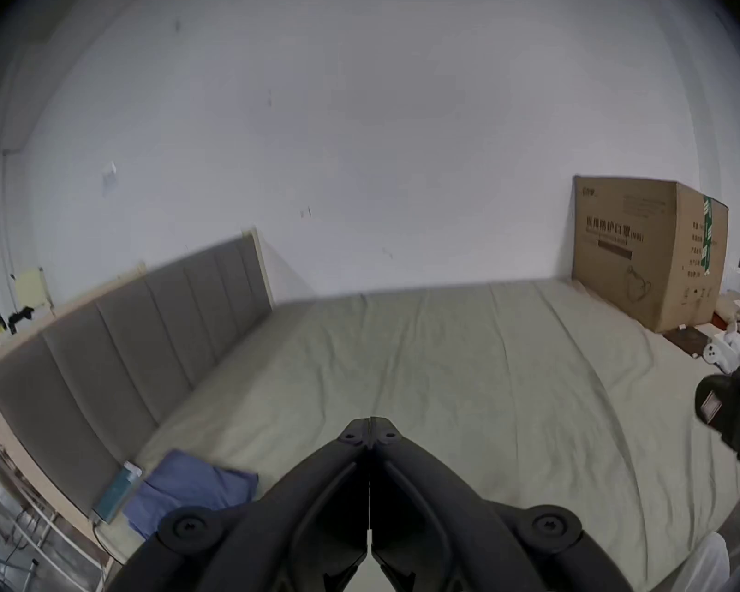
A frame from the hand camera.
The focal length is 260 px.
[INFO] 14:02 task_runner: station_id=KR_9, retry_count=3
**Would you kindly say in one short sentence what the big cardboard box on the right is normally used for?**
It is normally used for packing, storing or transporting goods.

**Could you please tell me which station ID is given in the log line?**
The station ID is KR_9.

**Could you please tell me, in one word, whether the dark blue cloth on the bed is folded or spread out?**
Folded

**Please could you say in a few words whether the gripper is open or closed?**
It looks closed.

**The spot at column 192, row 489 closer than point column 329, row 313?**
yes

